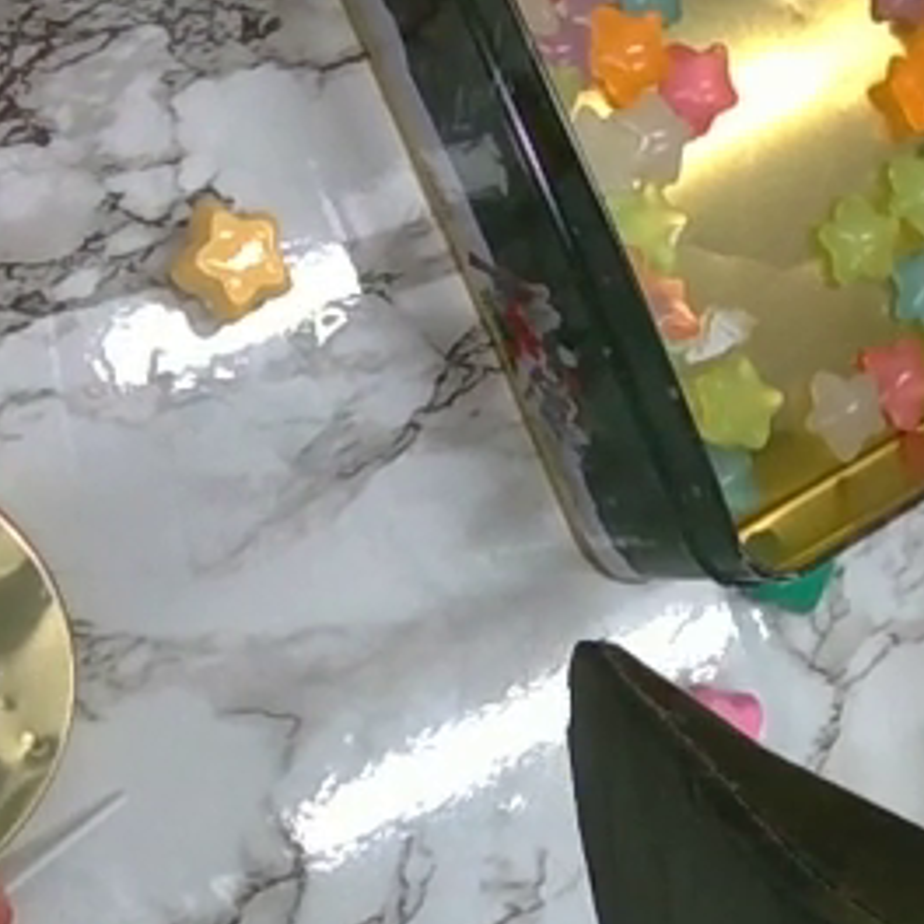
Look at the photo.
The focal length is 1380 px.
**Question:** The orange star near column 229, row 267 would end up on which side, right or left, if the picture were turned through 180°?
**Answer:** right

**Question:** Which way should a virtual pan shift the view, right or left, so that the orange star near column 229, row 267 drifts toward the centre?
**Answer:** left

